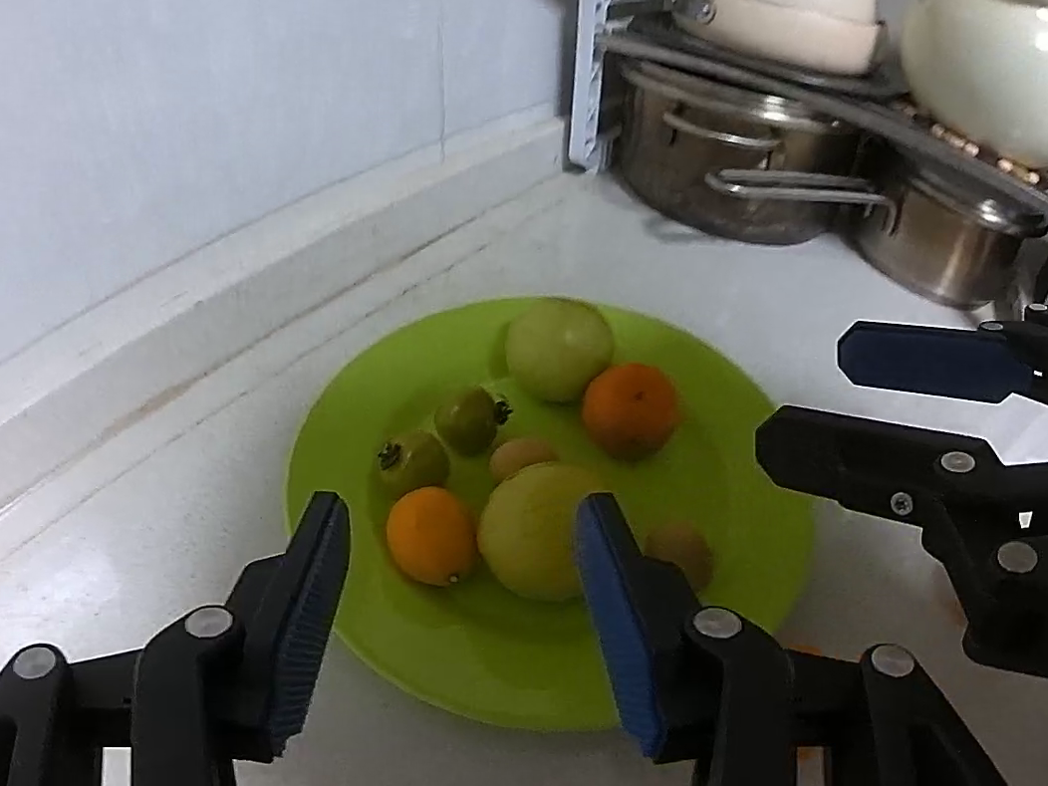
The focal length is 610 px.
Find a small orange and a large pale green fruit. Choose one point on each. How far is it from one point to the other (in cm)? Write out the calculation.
Small orange: at (432, 535), depth ≈ 20.6 cm
Large pale green fruit: at (535, 543), depth ≈ 18.9 cm
Difference across the image ≈ 3.4 cm
Depth difference = 20.6 - 18.9 = 1.7 cm
Straight-line distance = √(difference across the image² + depth difference²) = √(3.4² + 1.7²) = 3.8 cm
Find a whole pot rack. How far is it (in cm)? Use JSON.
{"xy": [799, 75], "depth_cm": 32.8}
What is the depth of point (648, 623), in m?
0.080
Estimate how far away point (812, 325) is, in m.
0.343
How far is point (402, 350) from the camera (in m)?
0.299
